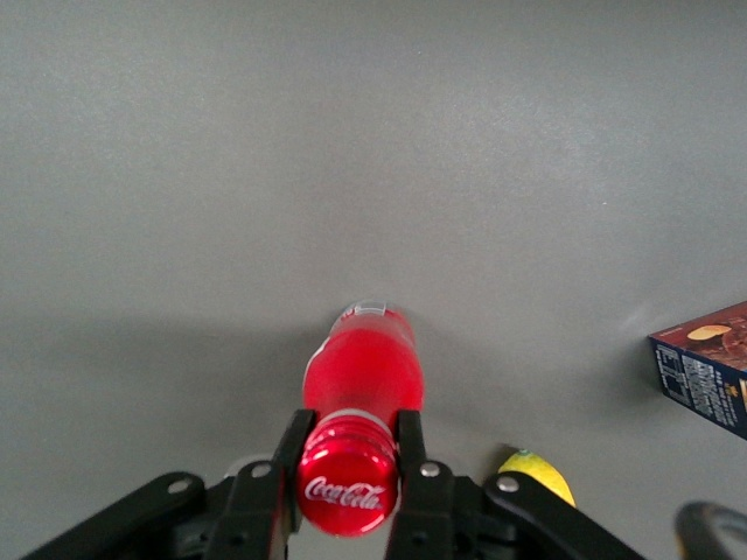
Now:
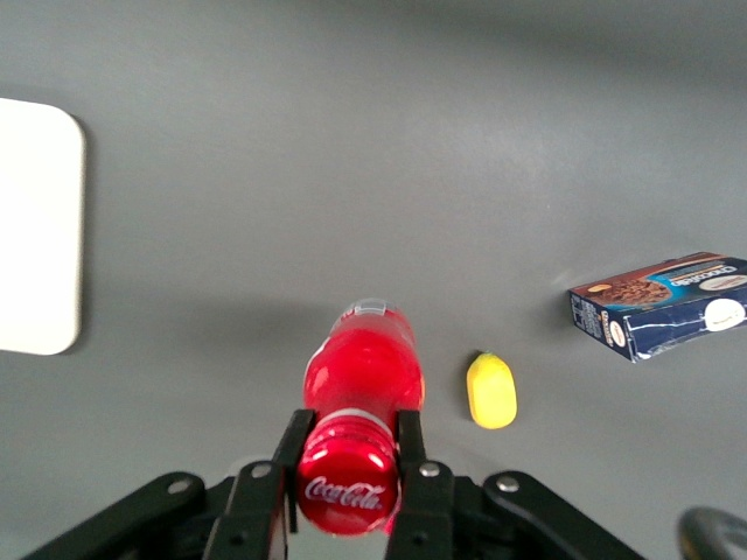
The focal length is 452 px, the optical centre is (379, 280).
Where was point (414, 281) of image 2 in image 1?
hidden
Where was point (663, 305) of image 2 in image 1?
out of view
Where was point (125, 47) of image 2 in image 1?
out of view
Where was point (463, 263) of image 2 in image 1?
[473, 303]
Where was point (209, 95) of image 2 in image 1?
[42, 56]
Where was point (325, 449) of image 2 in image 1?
moved
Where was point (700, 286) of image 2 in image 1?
out of view
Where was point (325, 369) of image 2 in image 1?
moved
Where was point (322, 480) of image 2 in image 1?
moved
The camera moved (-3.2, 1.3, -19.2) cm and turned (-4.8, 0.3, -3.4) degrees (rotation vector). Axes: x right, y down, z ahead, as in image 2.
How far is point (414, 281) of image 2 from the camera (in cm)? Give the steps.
In image 1: hidden, so can't triangulate
Depth by eye ≈ 49.3 cm
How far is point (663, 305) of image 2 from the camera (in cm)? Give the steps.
In image 1: out of view, so can't triangulate
Depth by eye ≈ 38.8 cm
